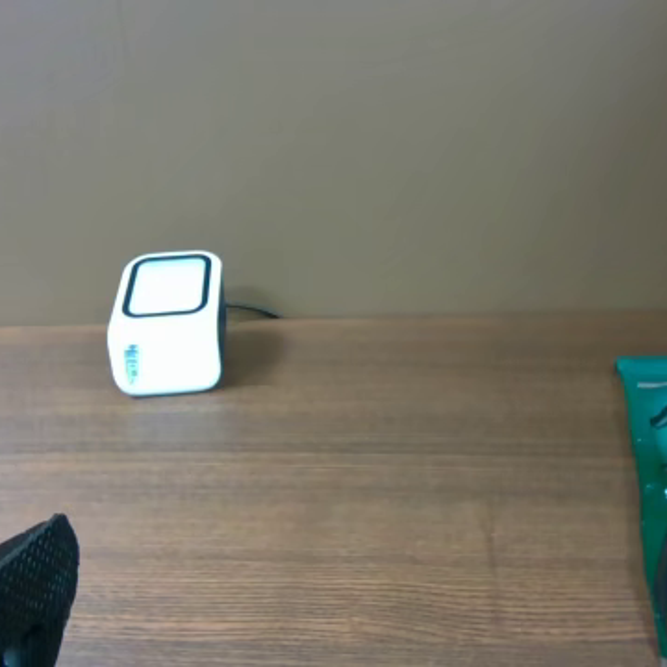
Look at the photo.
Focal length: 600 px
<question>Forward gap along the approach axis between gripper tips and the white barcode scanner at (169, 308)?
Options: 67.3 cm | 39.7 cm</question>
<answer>39.7 cm</answer>
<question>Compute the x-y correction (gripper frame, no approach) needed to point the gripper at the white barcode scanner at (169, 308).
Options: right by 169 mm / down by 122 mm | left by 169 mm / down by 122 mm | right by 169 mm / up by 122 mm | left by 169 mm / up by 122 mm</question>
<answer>left by 169 mm / down by 122 mm</answer>
